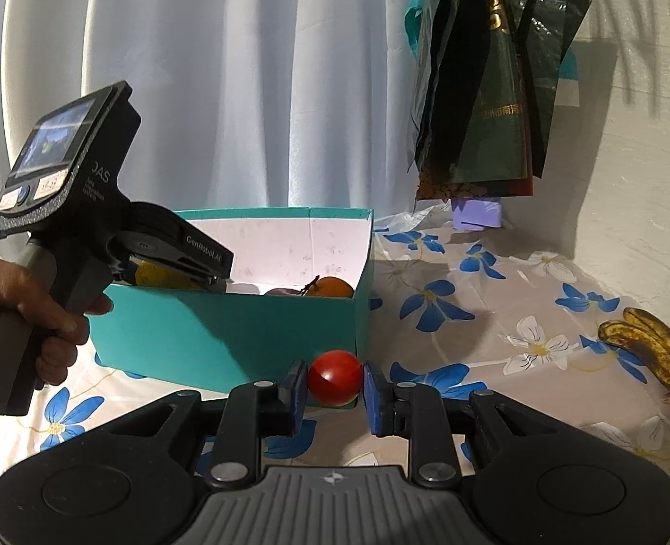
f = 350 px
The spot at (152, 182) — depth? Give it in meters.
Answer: 0.498 m
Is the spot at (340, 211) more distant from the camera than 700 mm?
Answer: nope
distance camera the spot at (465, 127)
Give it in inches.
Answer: 15.4 in
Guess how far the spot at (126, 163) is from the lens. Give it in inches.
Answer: 18.1 in
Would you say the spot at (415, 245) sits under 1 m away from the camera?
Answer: yep
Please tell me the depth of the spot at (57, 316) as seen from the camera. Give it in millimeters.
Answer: 128 mm
